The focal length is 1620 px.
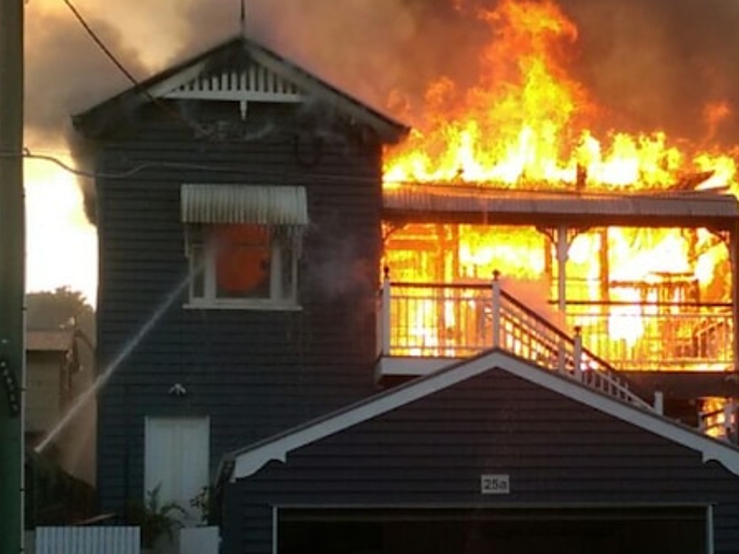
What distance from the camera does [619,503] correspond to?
56.8 feet

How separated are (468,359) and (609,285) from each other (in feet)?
20.2

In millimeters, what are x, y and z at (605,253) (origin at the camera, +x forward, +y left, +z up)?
(23052, -3378, 335)

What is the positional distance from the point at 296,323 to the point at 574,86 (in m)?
7.11

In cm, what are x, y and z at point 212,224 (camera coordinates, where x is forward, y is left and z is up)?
(2109, 202, 68)

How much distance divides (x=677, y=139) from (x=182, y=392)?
976 centimetres

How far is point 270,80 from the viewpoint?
21.4 meters

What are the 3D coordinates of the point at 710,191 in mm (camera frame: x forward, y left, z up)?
(23330, -4936, 1252)

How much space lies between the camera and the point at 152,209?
2112 cm

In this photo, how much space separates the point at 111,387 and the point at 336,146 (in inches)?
170

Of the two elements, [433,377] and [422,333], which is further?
[422,333]

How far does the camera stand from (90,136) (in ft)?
69.5

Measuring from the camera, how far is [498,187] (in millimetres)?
22315

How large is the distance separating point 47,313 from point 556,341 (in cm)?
4929

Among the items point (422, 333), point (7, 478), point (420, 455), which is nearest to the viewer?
point (7, 478)

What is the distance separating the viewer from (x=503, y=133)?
24.4 meters

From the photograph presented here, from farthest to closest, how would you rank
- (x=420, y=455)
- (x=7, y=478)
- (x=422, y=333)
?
(x=422, y=333)
(x=420, y=455)
(x=7, y=478)

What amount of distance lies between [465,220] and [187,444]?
4.67 metres

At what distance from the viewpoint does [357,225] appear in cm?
2146

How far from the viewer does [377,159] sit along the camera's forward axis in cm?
2168

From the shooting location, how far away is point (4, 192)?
1315cm

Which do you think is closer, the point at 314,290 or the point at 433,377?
the point at 433,377
